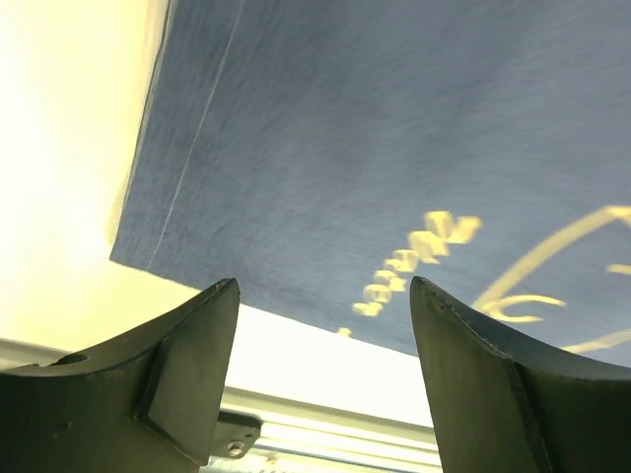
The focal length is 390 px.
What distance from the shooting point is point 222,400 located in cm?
31.3

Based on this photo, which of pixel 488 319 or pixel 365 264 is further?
pixel 365 264

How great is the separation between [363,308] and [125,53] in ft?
0.588

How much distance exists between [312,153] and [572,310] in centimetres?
20.3

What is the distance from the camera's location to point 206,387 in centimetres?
11.0

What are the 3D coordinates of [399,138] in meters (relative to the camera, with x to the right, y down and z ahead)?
(0.034, -0.043, 0.167)

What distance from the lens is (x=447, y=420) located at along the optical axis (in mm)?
104

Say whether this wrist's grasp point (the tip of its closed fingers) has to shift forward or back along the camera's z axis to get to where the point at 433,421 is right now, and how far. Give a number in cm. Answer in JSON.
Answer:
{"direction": "back", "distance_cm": 3.1}

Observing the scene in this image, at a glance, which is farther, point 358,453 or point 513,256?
point 358,453

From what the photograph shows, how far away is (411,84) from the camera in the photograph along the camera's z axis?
0.152m

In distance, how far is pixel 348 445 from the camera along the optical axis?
0.378 metres

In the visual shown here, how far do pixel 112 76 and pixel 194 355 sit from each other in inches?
4.57

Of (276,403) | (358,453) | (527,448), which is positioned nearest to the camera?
(527,448)

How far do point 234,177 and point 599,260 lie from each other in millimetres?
209

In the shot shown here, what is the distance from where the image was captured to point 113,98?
0.507 ft

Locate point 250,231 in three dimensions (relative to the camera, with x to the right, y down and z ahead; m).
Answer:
(-0.036, -0.003, 0.198)

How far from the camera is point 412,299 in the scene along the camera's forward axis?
0.476 ft

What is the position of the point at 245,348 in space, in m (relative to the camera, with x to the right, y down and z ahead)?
(-0.053, 0.078, 0.268)

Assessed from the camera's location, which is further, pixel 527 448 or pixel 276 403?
pixel 276 403

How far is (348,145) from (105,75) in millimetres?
101

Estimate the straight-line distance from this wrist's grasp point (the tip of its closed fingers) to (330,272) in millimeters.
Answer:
70

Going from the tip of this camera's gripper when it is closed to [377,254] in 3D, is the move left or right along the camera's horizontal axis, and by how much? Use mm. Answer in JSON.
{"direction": "right", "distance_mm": 30}

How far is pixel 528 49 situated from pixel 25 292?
0.948ft

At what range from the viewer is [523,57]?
5.78 inches

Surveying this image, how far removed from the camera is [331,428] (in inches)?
13.96

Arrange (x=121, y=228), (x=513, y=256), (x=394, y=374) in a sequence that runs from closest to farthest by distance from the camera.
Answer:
(x=121, y=228) < (x=513, y=256) < (x=394, y=374)

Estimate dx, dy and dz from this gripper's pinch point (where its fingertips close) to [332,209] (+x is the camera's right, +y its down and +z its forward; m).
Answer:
(0.005, -0.033, 0.042)
